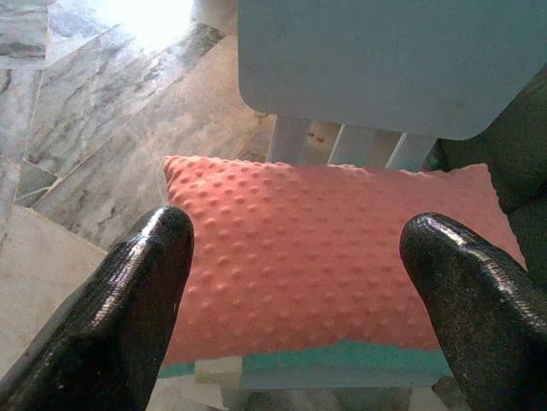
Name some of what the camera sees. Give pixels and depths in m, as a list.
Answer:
- pillow (332, 258): 0.350 m

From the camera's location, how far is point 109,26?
1.15 metres

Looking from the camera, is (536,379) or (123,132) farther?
(123,132)

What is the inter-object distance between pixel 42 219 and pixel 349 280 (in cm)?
77.4

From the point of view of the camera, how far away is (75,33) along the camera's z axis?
3.621ft

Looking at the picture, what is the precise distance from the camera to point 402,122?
1.523 ft

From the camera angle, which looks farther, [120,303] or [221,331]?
[221,331]

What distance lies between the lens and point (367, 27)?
1.205 ft

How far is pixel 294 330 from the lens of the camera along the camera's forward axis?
0.34 m

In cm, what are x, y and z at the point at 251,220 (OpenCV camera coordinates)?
(-2.4, 1.4, 36.7)

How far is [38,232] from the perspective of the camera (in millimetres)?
791

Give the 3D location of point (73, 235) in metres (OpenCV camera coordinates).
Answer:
(-0.466, 0.065, 0.801)

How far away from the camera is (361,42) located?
0.38m

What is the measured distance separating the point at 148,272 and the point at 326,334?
0.997ft

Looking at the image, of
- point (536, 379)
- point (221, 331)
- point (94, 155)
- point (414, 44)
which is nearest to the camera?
point (536, 379)

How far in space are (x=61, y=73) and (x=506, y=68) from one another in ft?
3.67

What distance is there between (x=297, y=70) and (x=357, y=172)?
0.14 meters

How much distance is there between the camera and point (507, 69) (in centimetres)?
41.4
